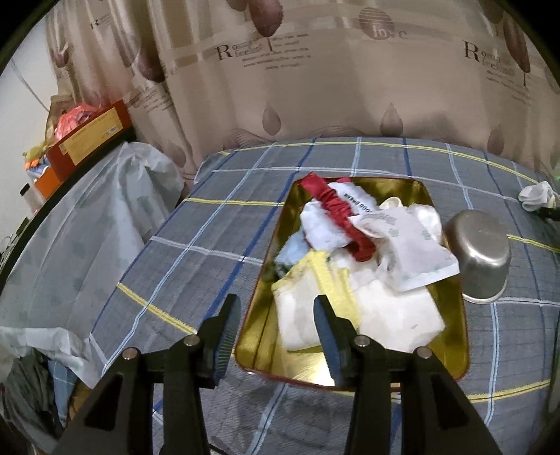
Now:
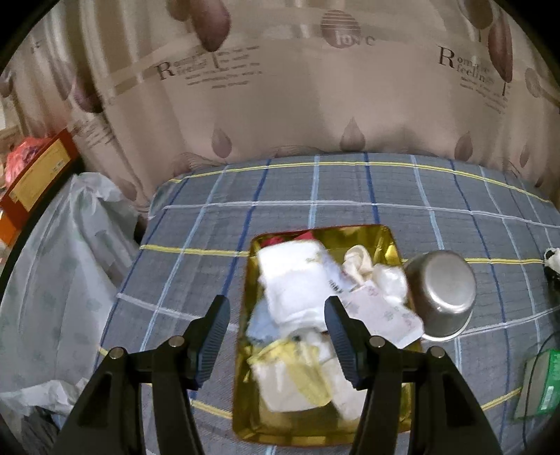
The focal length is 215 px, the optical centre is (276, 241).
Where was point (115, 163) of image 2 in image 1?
[169, 128]
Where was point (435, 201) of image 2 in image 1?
[468, 182]
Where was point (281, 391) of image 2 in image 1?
[304, 318]
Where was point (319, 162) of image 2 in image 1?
[361, 142]
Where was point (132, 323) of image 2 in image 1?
[159, 260]
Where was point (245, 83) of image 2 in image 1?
[296, 66]
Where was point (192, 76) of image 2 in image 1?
[248, 58]
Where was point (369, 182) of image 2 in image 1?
[406, 160]
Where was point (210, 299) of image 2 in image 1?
[243, 239]
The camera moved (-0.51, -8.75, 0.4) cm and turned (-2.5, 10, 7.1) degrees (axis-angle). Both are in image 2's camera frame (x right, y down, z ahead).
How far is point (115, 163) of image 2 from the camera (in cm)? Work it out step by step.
Same point in image 1: (169, 128)
Lens distortion: too large to triangulate
Estimated depth: about 38.3 cm
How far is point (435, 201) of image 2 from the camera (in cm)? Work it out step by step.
Same point in image 1: (468, 182)
Lens distortion: too large to triangulate
Estimated depth: about 31.0 cm
